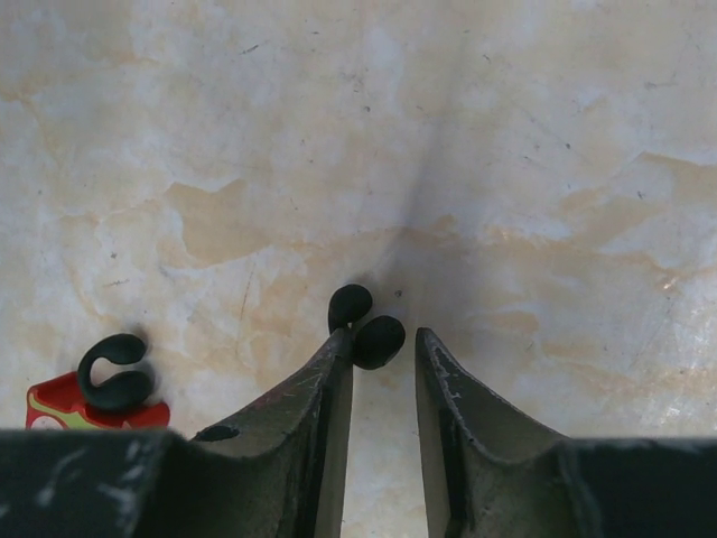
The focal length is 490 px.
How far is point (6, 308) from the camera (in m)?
0.20
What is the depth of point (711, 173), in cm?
12.5
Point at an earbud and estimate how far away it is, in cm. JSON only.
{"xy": [122, 392], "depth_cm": 17.1}
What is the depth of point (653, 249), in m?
0.13
